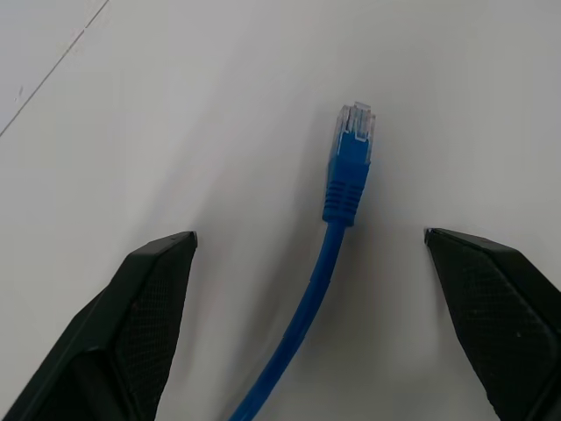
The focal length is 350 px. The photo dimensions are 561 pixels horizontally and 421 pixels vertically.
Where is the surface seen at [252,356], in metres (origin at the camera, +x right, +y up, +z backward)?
(-0.007, -0.041, -0.098)

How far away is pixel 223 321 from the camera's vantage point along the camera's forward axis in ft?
0.334

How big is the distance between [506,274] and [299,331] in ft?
0.158

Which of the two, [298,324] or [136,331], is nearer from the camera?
[136,331]

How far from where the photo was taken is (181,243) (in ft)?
0.291

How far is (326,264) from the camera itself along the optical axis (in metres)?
0.093

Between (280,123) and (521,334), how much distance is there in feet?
0.291

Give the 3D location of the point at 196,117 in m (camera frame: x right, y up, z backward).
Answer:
(-0.028, 0.033, -0.122)

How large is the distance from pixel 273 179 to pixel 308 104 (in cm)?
3.0

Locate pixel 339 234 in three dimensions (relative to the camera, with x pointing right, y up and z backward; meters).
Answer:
(0.018, -0.006, -0.095)

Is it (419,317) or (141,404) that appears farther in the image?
(419,317)

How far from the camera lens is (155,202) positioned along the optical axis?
116 mm

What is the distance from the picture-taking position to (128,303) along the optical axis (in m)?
0.061

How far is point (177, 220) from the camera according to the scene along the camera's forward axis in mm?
113

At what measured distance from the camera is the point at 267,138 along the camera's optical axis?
11.8 cm

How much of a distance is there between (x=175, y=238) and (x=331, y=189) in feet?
0.145

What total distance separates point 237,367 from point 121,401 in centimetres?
4.2

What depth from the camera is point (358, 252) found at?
0.104 metres

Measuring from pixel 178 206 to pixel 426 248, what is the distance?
0.259 ft

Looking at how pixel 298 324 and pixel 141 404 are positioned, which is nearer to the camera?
pixel 141 404

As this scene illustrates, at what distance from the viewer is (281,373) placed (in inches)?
3.40
